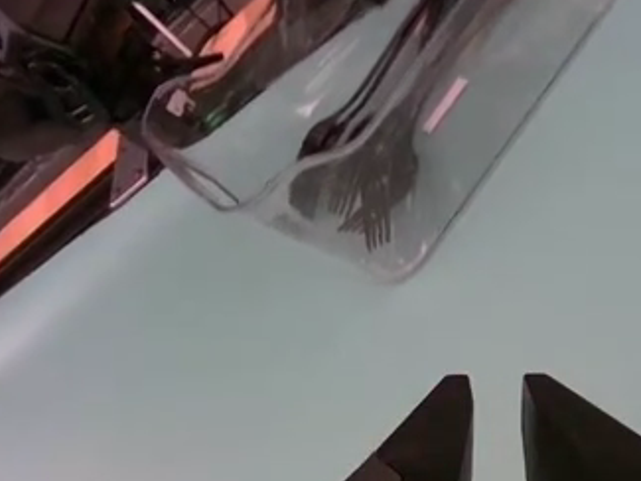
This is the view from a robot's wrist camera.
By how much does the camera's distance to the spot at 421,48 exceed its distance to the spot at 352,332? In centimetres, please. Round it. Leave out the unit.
6
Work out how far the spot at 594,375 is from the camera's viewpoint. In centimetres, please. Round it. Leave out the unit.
24
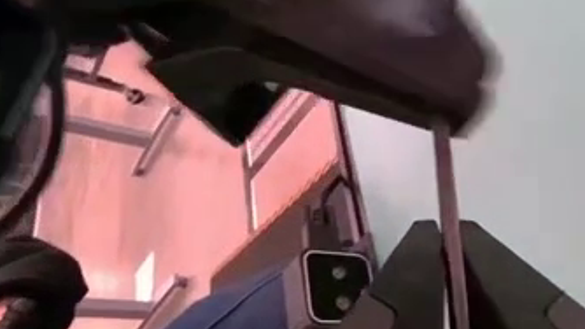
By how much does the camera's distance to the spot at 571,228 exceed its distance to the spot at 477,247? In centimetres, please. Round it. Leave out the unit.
14
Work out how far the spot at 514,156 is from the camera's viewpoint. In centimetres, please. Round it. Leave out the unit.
26
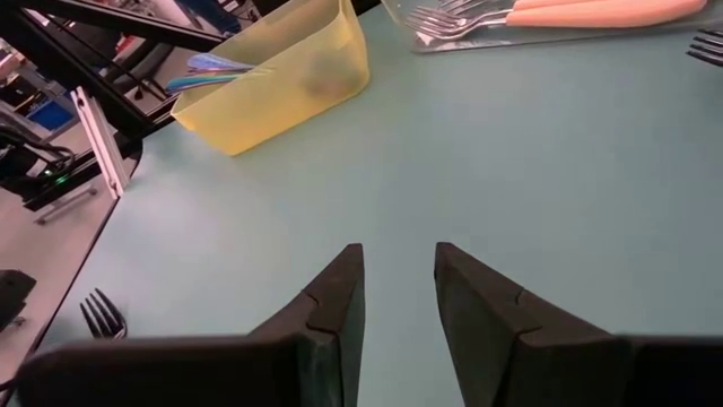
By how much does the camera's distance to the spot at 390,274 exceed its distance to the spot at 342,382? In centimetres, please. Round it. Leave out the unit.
13
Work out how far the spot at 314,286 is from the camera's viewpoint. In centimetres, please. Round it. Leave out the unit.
8
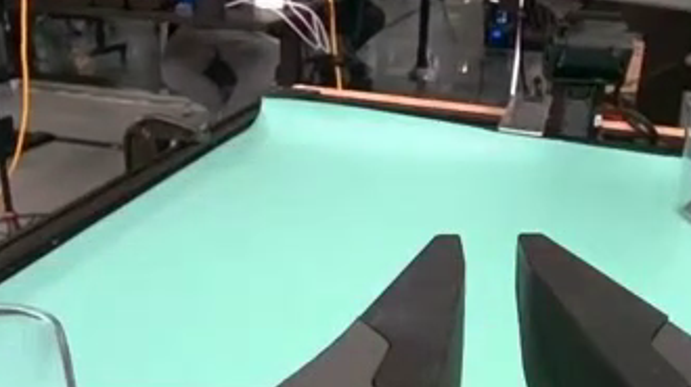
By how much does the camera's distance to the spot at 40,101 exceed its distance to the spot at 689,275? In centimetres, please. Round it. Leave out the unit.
334
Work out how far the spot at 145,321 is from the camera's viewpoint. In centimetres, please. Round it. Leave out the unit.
43
